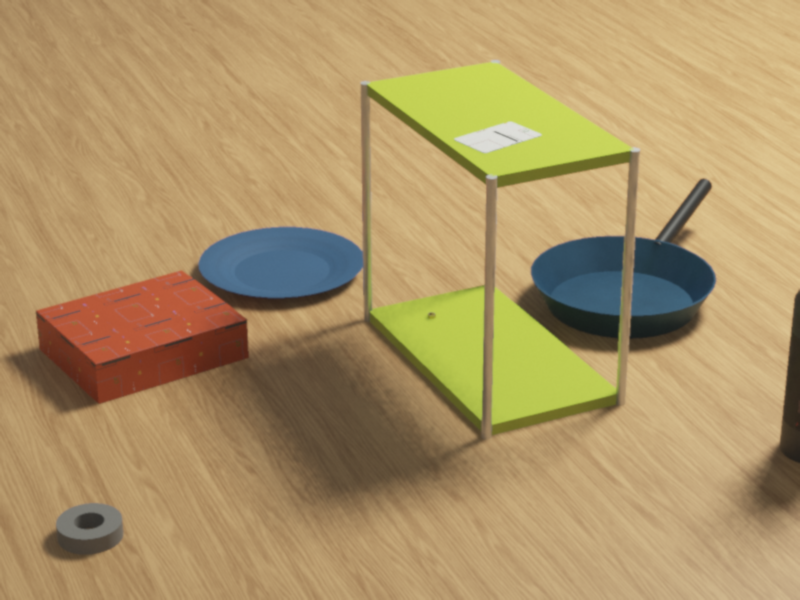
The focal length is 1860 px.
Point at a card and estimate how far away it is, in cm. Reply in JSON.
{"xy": [497, 137], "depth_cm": 208.4}
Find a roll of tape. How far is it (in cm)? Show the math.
Position in the image: (89, 538)
Endpoints: (57, 531), (122, 526)
Size in the image = √((122 - 57)² + (531 - 526)²) = 65 px
Real size ≈ 6.6 cm
Depth = focal length × real size / size in the image = 1860 × 6.6 / 65 = 188.9 cm
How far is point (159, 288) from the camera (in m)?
2.35
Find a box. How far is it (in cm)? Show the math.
Position in the image: (141, 335)
Endpoints: (53, 361), (235, 310)
Size in the image = √((235 - 53)² + (361 - 310)²) = 189 px
Real size ≈ 23.0 cm
Depth = focal length × real size / size in the image = 1860 × 23.0 / 189 = 226.3 cm
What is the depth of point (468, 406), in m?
2.16
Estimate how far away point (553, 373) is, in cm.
223.1
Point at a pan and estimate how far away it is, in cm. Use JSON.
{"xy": [658, 281], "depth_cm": 248.1}
